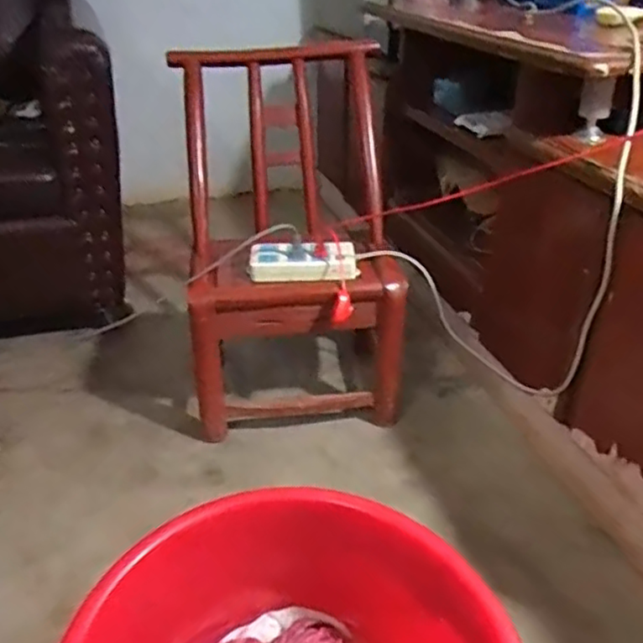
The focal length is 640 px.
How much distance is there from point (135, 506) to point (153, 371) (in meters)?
0.496

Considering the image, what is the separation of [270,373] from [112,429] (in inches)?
16.24

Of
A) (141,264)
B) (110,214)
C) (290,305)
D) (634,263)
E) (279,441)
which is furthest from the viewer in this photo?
(141,264)

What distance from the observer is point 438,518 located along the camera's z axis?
3.490 ft

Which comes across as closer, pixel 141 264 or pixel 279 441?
pixel 279 441

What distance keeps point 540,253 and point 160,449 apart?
766 millimetres

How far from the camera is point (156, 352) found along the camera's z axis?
1528 mm

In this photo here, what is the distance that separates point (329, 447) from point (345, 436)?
1.46 inches

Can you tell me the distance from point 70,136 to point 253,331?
546 millimetres

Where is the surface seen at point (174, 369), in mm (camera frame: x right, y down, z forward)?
(-358, 117, 1558)

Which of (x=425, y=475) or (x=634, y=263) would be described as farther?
(x=425, y=475)

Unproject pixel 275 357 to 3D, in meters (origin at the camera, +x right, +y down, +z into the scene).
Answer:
(-0.103, 0.080, 1.446)

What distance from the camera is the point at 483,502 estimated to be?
1087mm

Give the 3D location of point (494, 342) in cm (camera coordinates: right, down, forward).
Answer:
(34.5, 4.1, 127.9)

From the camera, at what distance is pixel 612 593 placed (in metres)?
0.887

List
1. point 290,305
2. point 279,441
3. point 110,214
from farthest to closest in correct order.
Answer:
1. point 110,214
2. point 279,441
3. point 290,305

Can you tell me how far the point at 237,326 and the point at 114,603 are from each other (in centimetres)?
61.2

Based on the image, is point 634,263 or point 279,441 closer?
point 634,263

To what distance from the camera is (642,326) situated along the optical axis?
2.849 feet

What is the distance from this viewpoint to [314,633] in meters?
0.659

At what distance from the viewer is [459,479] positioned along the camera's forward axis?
113.2 centimetres

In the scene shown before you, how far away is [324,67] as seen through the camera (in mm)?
1776

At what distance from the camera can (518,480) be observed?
3.649ft
